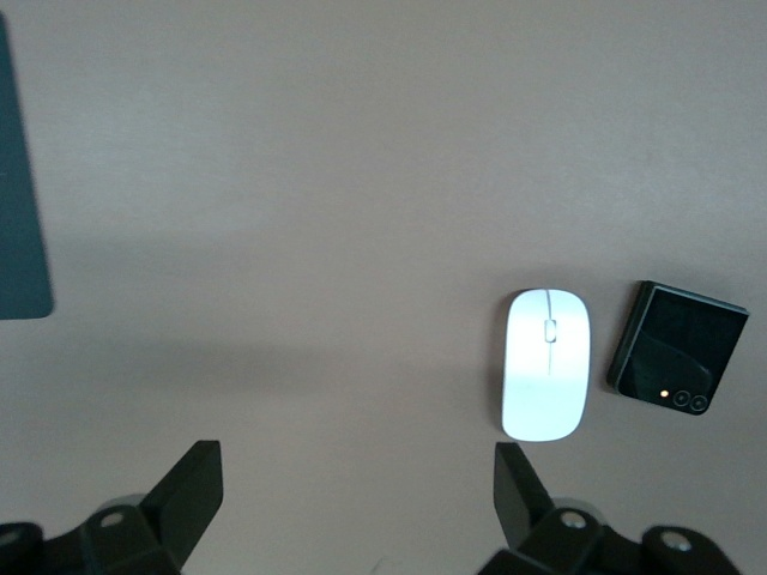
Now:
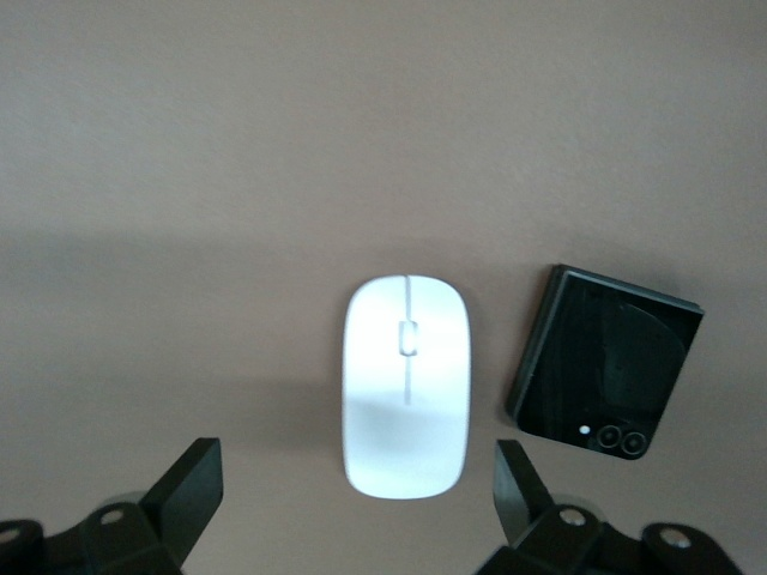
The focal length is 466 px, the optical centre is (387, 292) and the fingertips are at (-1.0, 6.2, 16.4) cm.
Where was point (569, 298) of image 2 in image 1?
[656, 304]
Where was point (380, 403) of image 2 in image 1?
[530, 374]
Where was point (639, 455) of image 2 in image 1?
[702, 412]
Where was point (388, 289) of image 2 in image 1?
[535, 298]
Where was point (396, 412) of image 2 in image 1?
[540, 380]
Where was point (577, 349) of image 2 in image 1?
[660, 338]
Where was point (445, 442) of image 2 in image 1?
[571, 402]
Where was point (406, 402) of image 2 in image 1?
[548, 373]
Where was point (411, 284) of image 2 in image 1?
[550, 295]
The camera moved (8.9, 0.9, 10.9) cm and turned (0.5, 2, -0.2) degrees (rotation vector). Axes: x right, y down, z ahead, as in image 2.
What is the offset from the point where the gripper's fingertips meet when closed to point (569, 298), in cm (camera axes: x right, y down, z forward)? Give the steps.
In image 1: (656, 304)
Lens distortion: small
With the camera's turn undone = (656, 304) rotated by (-0.5, -2, 0.2) degrees = (635, 309)
Disparity in x = 635 - 569 = 66 px
Pixels from centre = 635 - 387 = 248 px
Depth = (focal length * move right - pixels from centre * move ahead) / disparity = (466 * 8.9 - 248 * 10.9) / 66 = (4147.4 - 2703.2) / 66 = 1444.2 / 66 = 21.9 cm
Right of the camera = (x - centre x) * depth / focal length = (569 - 387) * 21.9 / 466 = 8.6 cm
Down from the camera = (y - centre y) * depth / focal length = (298 - 292) * 21.9 / 466 = 0.3 cm
Offset = (right, down, depth) - fingertips = (8.6, 0.3, 21.9) - (-1.0, 6.2, 16.4) = (9.6, -5.9, 5.5) cm
Is that point where the fingertips would close? no
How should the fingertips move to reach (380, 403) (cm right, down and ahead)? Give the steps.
In image 1: (530, 374)
Lens distortion: small
With the camera's turn undone = (530, 374) rotated by (-0.5, -2, 0.2) degrees = (512, 378)
Disparity in x = 512 - 380 = 132 px
Pixels from centre = 512 - 387 = 125 px
Depth = (focal length * move right - pixels from centre * move ahead) / disparity = (466 * 8.9 - 125 * 10.9) / 132 = (4147.4 - 1362.5) / 132 = 2784.9 / 132 = 21.1 cm
Right of the camera = (x - centre x) * depth / focal length = (380 - 387) * 21.1 / 466 = -0.3 cm
Down from the camera = (y - centre y) * depth / focal length = (403 - 292) * 21.1 / 466 = 5.0 cm
Offset = (right, down, depth) - fingertips = (-0.3, 5.0, 21.1) - (-1.0, 6.2, 16.4) = (0.7, -1.2, 4.7) cm
Is that point where the fingertips would close? no
